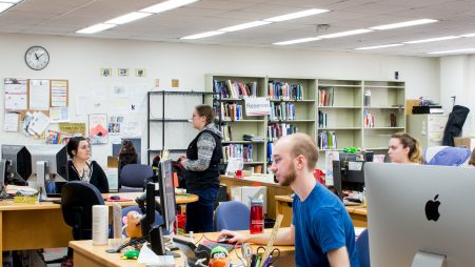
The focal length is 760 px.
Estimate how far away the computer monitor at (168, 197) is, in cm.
388.1
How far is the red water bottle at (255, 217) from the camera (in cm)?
427.7
